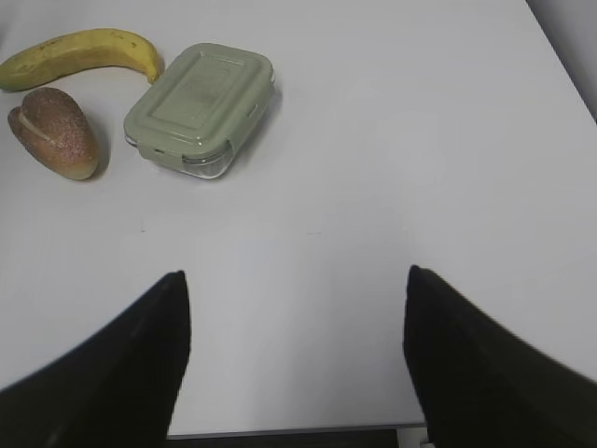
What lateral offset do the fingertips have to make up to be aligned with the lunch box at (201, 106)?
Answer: Left 8 cm.
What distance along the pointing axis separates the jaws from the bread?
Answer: About 30 cm.
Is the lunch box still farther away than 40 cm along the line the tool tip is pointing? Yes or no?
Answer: No.
